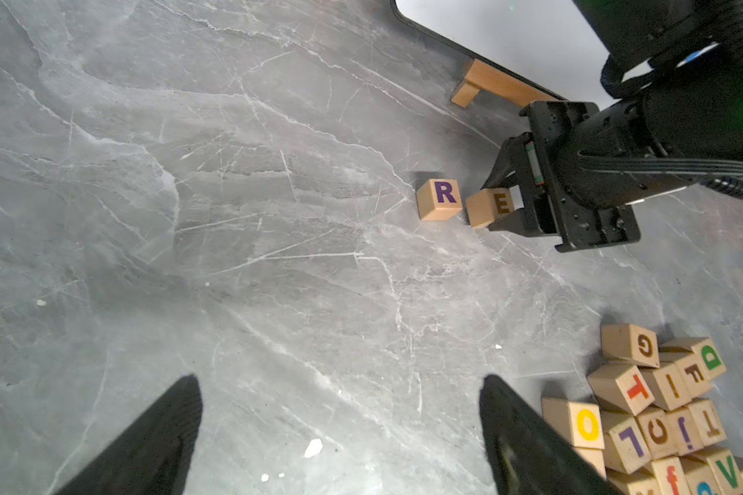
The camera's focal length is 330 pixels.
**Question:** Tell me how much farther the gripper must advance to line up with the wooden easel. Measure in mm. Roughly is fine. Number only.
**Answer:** 301

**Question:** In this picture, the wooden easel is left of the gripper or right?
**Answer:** right

